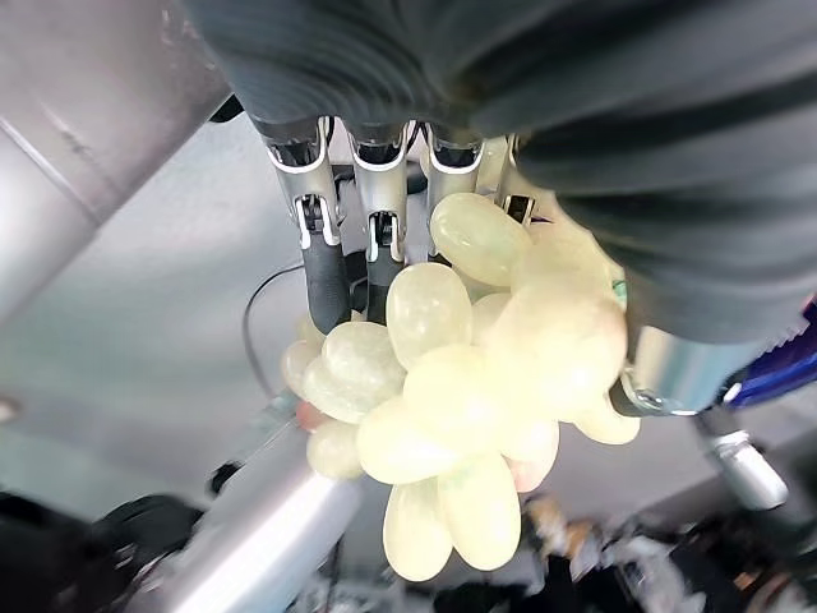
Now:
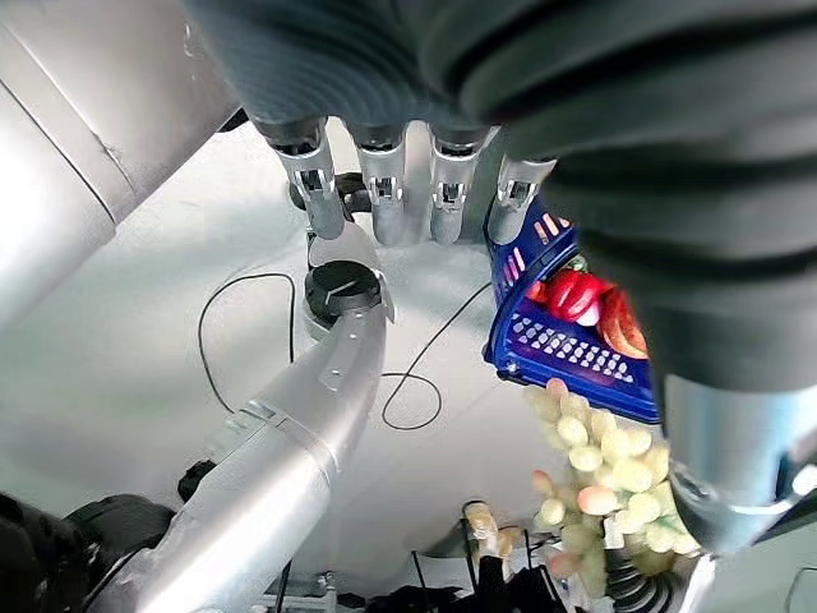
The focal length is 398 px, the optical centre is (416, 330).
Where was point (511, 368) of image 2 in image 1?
hidden
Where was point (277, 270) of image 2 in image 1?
hidden
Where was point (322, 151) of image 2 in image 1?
on the gripper
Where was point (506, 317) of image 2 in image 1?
hidden
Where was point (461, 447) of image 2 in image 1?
hidden
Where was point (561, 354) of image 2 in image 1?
hidden
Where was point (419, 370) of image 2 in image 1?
hidden
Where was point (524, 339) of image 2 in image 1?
hidden
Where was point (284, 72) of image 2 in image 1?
on the gripper
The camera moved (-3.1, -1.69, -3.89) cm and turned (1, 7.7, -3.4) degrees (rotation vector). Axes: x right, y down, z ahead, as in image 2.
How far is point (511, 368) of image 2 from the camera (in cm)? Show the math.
Match in image 1: hidden, so can't triangulate
Depth ≈ 57.5 cm
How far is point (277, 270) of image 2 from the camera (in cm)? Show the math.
Match in image 1: hidden, so can't triangulate
Depth ≈ 89.5 cm
